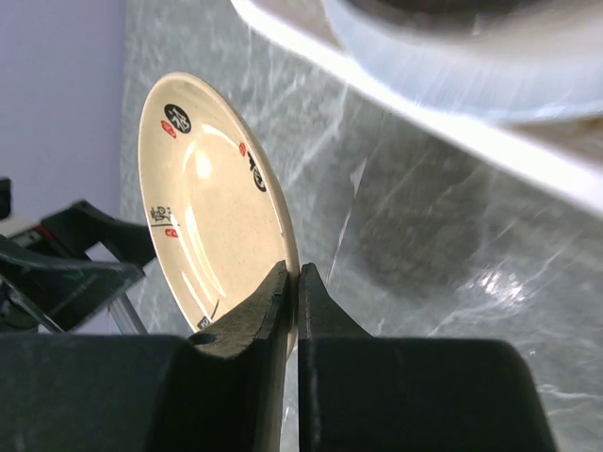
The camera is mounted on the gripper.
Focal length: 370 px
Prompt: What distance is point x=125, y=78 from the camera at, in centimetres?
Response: About 56.8 cm

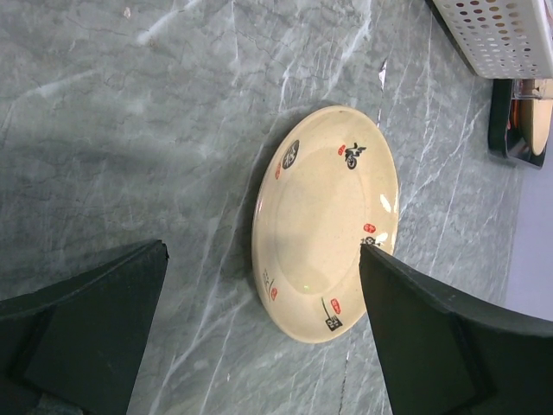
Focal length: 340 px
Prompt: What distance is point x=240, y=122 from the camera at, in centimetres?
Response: About 17.7 cm

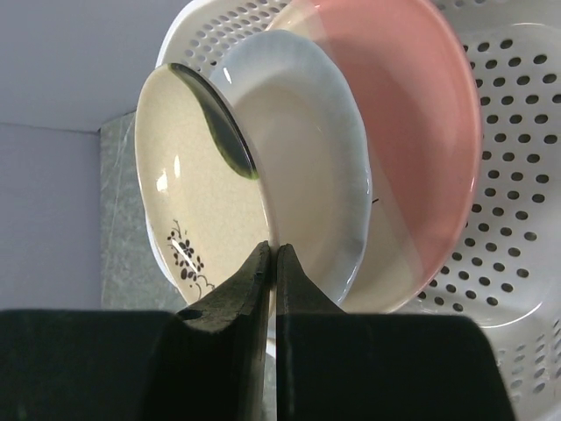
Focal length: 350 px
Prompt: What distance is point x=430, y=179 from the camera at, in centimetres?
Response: About 16.4 cm

